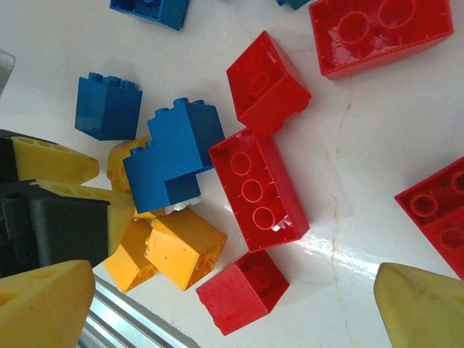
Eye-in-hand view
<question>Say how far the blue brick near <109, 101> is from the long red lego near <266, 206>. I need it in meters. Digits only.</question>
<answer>0.129</answer>
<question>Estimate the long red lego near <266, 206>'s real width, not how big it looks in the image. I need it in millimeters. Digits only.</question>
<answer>36</answer>
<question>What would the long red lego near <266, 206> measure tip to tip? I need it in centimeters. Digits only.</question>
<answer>6.2</answer>
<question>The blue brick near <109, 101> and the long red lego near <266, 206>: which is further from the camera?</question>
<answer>blue brick</answer>
